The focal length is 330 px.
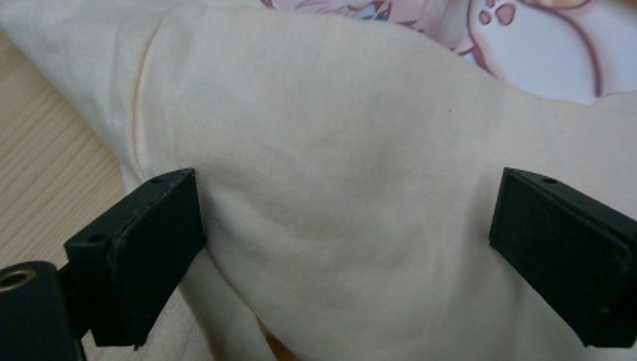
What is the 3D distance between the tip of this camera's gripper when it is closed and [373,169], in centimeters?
1.9

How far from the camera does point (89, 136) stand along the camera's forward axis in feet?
0.427

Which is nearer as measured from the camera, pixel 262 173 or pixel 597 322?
pixel 597 322

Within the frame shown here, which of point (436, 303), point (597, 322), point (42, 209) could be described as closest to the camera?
point (597, 322)

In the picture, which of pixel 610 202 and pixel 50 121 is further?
pixel 50 121

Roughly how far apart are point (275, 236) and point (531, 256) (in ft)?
0.213

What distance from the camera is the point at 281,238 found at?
0.300ft

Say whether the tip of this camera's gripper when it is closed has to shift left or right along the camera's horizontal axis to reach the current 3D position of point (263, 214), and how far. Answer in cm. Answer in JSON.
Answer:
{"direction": "left", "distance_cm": 2.6}

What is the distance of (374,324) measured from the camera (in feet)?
0.279

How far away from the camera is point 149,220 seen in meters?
0.071

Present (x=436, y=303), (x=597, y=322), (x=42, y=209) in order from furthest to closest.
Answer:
1. (x=42, y=209)
2. (x=436, y=303)
3. (x=597, y=322)

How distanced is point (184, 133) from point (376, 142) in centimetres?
5.8

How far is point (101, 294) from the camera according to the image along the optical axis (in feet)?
0.200

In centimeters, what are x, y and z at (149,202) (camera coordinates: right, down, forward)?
(-3.8, 0.5, 7.3)

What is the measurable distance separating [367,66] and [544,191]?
2.41 inches

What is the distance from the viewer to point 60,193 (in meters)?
0.120

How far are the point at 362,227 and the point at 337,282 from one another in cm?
1.6

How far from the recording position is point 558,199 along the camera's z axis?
0.236 ft

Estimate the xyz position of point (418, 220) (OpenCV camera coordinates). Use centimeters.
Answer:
(2.9, 1.2, 9.3)

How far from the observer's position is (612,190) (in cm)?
9.4

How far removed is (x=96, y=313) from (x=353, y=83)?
0.289 ft

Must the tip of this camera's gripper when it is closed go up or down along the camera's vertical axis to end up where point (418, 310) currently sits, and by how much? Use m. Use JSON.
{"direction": "down", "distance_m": 0.028}

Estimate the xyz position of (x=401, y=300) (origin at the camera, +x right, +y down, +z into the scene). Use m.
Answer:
(0.023, 0.032, 0.087)

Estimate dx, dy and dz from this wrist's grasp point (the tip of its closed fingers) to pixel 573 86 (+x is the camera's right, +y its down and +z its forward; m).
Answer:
(0.085, -0.042, 0.008)

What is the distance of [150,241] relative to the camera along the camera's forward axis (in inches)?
2.79

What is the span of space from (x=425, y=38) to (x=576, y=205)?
0.071m

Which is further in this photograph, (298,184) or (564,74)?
(564,74)
